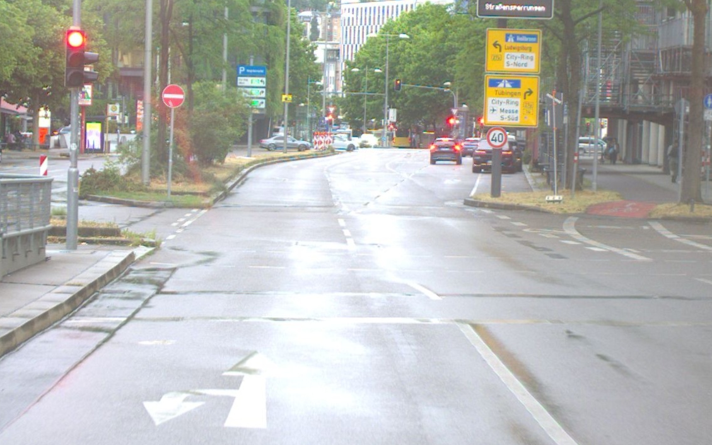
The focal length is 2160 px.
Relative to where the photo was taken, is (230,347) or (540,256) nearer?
(230,347)

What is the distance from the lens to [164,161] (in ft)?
205

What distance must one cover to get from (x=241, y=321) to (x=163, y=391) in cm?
574

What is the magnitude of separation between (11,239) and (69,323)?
334cm

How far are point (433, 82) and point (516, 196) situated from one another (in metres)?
4.23

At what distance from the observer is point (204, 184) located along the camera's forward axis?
60.0 metres

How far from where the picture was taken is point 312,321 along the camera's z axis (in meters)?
20.7

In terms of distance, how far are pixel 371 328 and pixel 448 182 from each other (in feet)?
132

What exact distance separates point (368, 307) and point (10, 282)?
404 cm

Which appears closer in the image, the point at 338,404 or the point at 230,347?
the point at 338,404

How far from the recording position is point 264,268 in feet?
94.4

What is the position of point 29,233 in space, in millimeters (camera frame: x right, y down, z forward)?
(-3740, 128, 24757)

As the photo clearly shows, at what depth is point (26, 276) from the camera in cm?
2403

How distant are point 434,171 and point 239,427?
47225mm

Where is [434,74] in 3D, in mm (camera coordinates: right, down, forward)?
(2165, -4080, 59734)

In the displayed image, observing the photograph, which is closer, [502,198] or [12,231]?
[12,231]

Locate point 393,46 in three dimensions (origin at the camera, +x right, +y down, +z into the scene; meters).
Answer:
(1.05, -4.81, 59.49)

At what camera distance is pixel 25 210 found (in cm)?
2423

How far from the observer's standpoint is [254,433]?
12241mm

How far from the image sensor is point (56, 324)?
19647 mm

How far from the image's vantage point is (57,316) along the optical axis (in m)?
19.8

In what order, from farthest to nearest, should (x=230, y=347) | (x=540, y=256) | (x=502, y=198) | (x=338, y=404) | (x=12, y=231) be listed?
(x=502, y=198)
(x=540, y=256)
(x=12, y=231)
(x=230, y=347)
(x=338, y=404)

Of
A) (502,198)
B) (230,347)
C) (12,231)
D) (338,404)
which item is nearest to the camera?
(338,404)
